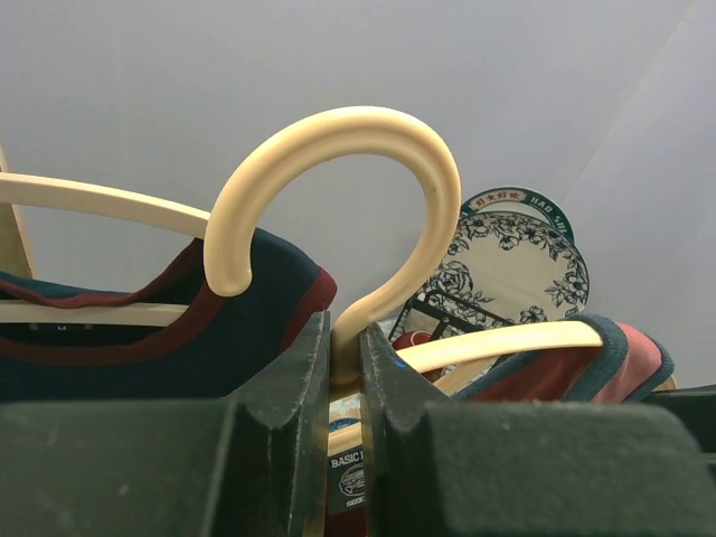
Tell me the distance from the camera to the point at x=572, y=307. (in meters) A rough figure will do.
Answer:
around 0.58 m
Distance from camera to the point at x=226, y=318: does it exceed 0.1 m?
Answer:
yes
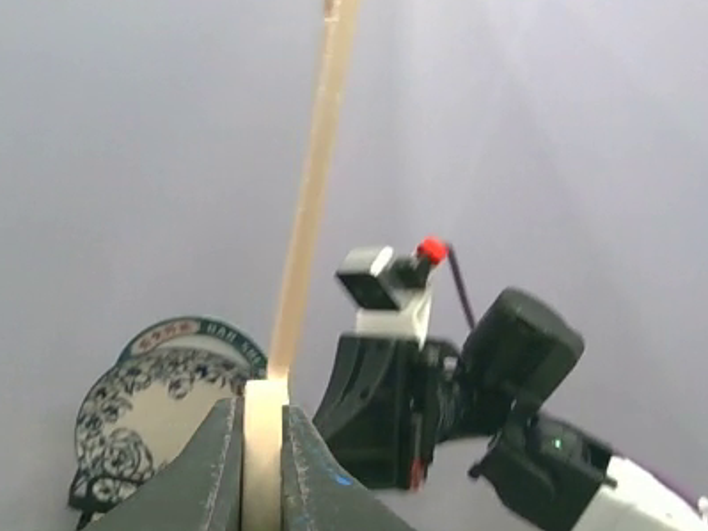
Tell me the distance from the camera to the point at x=568, y=329. (in meters) A rough figure will do.
Answer:
around 0.50 m
Distance from camera to the point at x=556, y=162: does it exceed 1 m?
Answer:
no
